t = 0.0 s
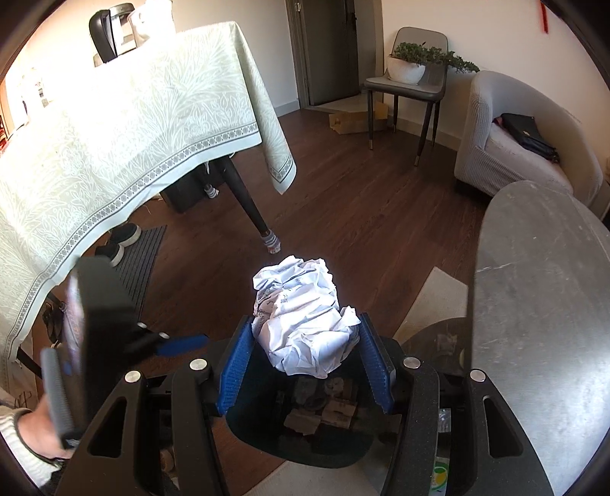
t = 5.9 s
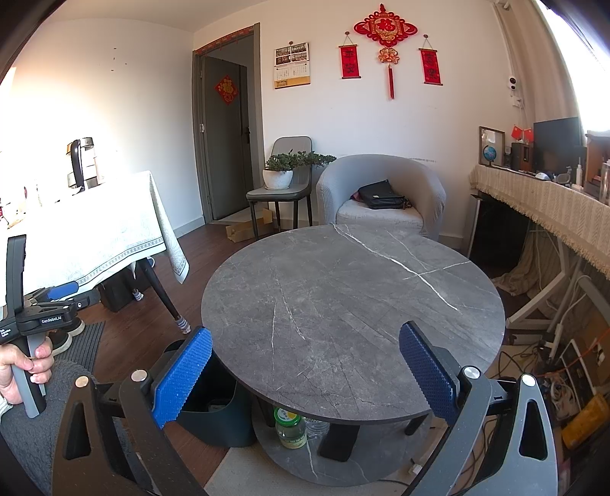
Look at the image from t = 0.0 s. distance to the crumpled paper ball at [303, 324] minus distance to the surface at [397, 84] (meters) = -0.80
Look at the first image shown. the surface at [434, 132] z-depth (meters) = 1.21
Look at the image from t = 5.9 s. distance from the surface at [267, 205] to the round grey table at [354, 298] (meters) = 1.94
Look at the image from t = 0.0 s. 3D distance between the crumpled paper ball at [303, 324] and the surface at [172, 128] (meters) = 0.42
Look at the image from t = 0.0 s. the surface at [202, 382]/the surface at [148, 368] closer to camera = surface at [202, 382]
